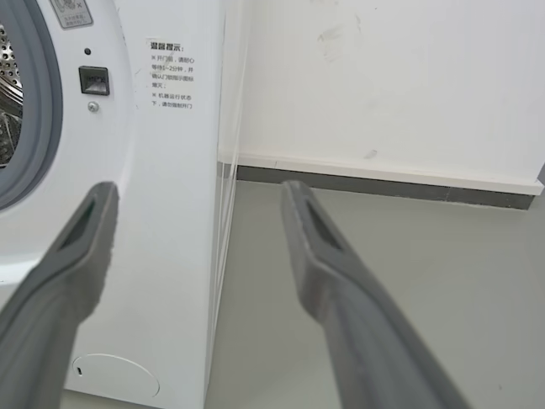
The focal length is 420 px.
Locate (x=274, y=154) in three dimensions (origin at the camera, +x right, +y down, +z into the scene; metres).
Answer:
(0.003, -0.122, 1.006)

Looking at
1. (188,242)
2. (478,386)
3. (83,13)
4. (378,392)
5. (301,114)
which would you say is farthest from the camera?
(301,114)

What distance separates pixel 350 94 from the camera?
0.907 m

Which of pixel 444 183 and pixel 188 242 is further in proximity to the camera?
pixel 444 183

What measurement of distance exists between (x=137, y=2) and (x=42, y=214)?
243mm

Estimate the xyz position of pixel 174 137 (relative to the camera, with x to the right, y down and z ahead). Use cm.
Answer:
(-7.3, -5.0, 30.1)

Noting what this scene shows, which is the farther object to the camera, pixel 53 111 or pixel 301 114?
pixel 301 114

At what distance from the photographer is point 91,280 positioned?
3.22 inches

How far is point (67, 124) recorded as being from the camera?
31.7 centimetres

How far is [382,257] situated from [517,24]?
0.499 metres

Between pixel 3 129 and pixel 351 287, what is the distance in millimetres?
760

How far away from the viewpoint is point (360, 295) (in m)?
0.083

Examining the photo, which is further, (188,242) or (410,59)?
(410,59)

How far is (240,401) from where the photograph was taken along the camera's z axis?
617 mm

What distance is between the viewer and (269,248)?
0.878 m

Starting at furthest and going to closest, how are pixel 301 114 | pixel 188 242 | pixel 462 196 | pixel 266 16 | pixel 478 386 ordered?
pixel 462 196
pixel 301 114
pixel 266 16
pixel 478 386
pixel 188 242

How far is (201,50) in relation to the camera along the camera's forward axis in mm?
261

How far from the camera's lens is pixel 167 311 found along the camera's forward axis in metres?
0.429

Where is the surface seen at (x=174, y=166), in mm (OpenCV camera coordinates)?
(-77, -30, 316)

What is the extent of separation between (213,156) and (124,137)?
7.6 centimetres

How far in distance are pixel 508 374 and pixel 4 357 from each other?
0.802 m

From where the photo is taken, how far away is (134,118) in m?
0.292

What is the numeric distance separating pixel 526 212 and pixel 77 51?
1076 mm
